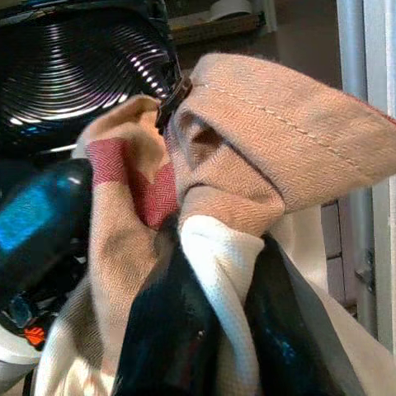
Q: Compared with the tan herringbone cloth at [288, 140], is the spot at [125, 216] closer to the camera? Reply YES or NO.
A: NO.
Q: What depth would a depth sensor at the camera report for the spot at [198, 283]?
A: 5.8 cm.
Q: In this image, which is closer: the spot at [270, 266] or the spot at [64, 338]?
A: The spot at [270, 266].
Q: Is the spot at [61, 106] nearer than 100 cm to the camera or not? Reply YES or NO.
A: YES.
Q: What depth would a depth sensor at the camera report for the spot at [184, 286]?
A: 5.8 cm.
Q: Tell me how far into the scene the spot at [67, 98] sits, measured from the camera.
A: 62.6 cm.
